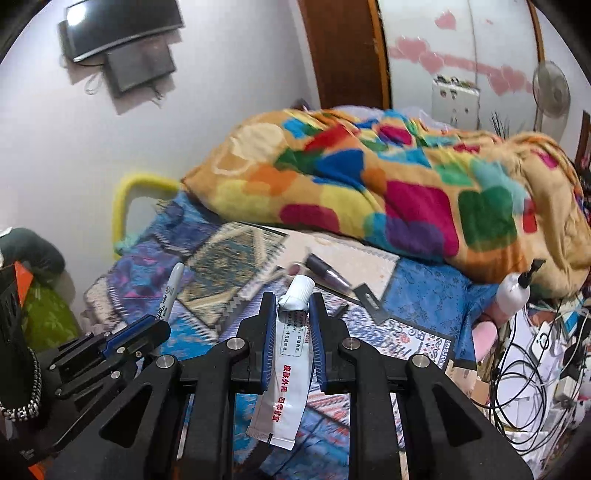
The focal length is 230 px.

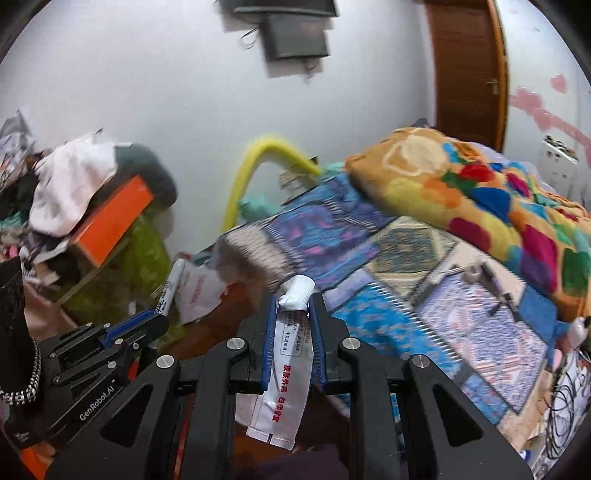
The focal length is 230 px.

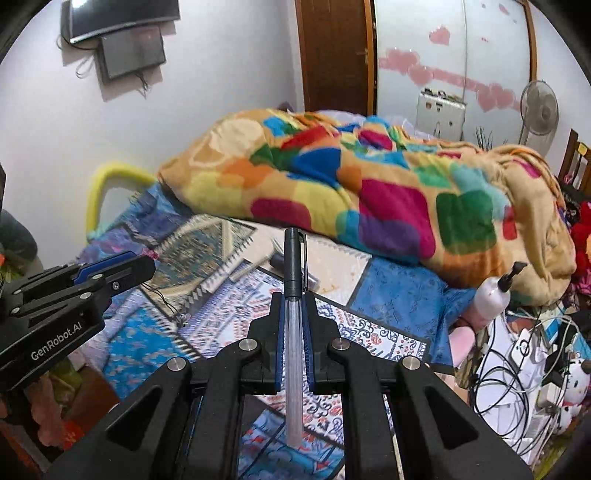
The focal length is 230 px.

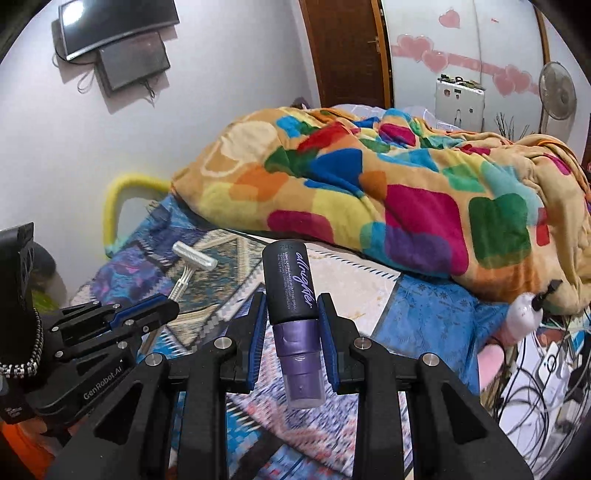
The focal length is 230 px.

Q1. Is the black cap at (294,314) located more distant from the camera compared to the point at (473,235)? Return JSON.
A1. {"answer": false}

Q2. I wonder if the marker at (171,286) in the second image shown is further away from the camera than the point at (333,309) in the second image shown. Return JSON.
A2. {"answer": false}

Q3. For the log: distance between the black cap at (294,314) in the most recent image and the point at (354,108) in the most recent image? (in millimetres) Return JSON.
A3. {"answer_mm": 1081}

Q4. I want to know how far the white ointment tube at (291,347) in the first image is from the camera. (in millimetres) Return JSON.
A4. {"answer_mm": 116}

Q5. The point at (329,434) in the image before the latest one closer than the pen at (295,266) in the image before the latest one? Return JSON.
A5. {"answer": false}

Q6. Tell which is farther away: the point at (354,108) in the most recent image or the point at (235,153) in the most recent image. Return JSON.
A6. {"answer": "point at (354,108) in the most recent image"}

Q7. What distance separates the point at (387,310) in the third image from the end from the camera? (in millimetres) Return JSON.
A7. {"answer_mm": 383}

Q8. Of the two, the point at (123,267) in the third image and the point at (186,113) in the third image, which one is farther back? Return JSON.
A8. {"answer": "point at (186,113) in the third image"}

